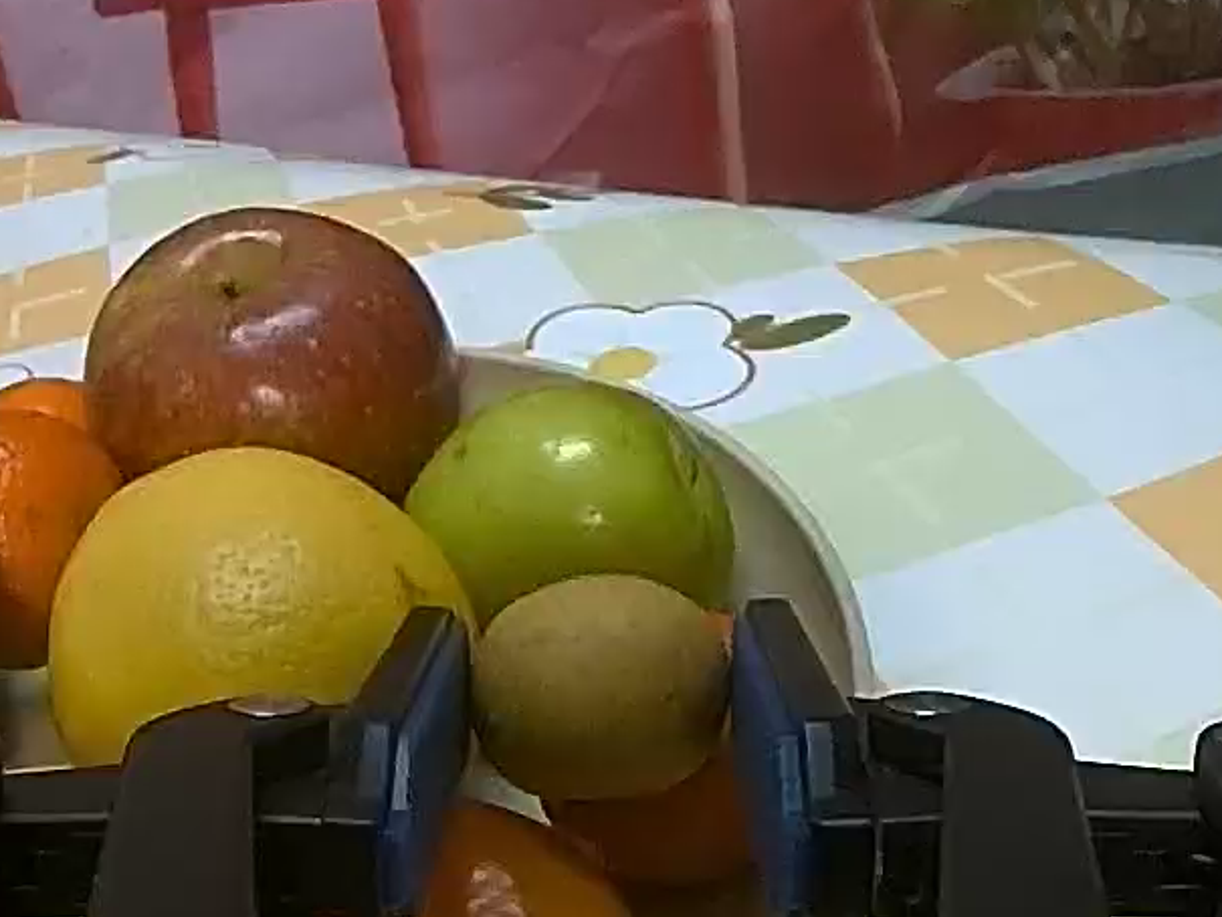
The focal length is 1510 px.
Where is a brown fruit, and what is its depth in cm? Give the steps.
Location: (291, 334)
Edge pixels: (91, 333), (455, 364)
Span in pixels = √((455 - 91)² + (364 - 333)²) = 365 px
Actual span ≈ 5.9 cm
Depth = focal length × actual span / span in pixels = 1510 × 5.9 / 365 = 24.4 cm
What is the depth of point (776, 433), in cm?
28.8
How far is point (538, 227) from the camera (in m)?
0.39
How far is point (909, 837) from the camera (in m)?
0.10
